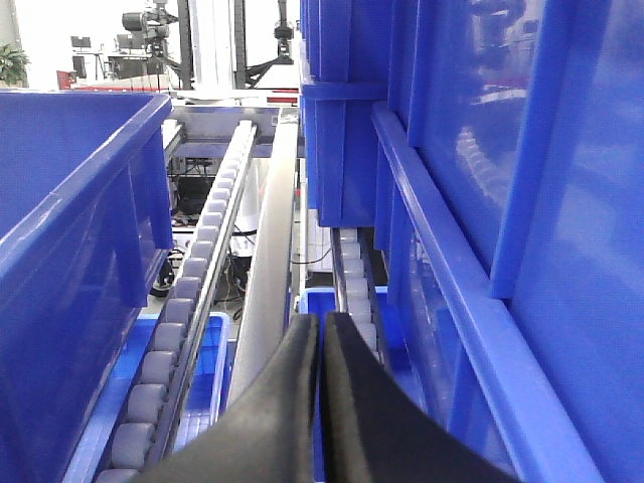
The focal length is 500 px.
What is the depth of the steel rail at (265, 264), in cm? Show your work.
True size ≈ 4.1 cm
Endpoints: (251, 262), (289, 268)
Size in pixels = √((289 − 251)² + (268 − 262)²) = 38 px
Distance from the camera = focal length × true size ÷ size in pixels = 500 × 4.1 ÷ 38 = 53.9 cm
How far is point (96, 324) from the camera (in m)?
0.363
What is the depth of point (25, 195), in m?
0.534
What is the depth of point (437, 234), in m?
0.276
